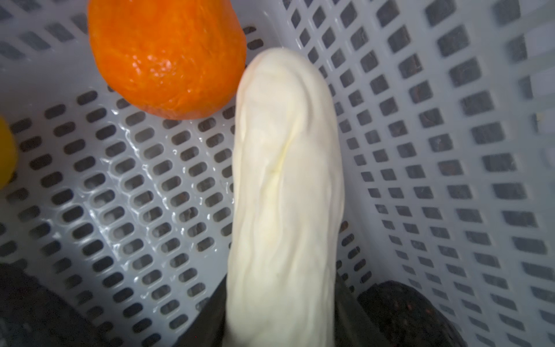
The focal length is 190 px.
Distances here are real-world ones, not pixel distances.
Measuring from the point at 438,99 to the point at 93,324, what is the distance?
0.195 metres

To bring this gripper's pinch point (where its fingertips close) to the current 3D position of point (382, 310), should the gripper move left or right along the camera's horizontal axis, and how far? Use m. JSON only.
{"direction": "right", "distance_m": 0.058}

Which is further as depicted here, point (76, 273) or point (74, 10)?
point (76, 273)

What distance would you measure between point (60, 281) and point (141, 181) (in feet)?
0.209

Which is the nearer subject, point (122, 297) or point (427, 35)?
point (427, 35)

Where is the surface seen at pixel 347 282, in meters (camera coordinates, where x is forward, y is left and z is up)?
(0.133, -0.046, -0.074)

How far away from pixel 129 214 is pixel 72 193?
0.097 feet

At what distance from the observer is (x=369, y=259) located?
13.7 cm

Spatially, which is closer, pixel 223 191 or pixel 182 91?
pixel 182 91

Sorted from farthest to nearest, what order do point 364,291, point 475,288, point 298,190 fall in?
point 364,291
point 475,288
point 298,190

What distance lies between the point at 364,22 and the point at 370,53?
12 millimetres

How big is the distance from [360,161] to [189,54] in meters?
0.100

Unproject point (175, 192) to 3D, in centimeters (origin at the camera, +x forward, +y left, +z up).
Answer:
(11.6, 6.3, -1.4)

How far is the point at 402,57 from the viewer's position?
77mm

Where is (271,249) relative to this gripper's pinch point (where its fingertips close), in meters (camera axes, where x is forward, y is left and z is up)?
(-0.033, 0.002, 0.026)

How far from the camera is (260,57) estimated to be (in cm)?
7.2

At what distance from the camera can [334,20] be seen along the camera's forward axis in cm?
9.2

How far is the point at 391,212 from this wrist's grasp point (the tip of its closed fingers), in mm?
74

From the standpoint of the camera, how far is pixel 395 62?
80 mm

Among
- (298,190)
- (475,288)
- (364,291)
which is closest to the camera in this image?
(298,190)

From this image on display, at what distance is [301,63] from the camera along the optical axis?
7.1 cm

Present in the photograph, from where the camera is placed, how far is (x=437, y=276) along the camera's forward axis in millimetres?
109

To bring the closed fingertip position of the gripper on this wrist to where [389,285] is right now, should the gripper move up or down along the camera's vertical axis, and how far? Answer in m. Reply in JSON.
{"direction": "down", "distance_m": 0.018}

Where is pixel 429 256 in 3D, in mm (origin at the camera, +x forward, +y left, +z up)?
(107, -82, -46)

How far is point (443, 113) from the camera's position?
0.075 meters

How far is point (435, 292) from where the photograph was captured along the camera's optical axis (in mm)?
114

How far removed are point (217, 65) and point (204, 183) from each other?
6.9 cm
